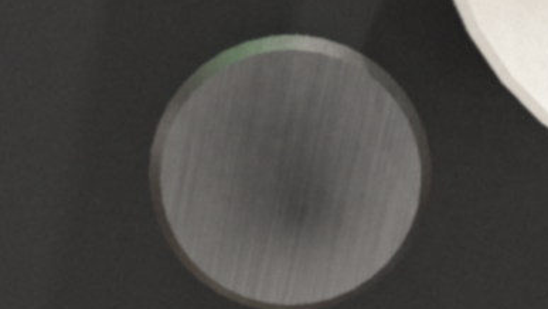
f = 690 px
distance from camera to the can at pixel (289, 173), in millimetres? Leave out the unit.

204

Please tell me the depth of point (247, 3) as seen from the camera. Give it in millimetres. Leave out the unit.

231

Hey, which is nearer the camera, point (98, 218) or point (278, 296)?

point (278, 296)

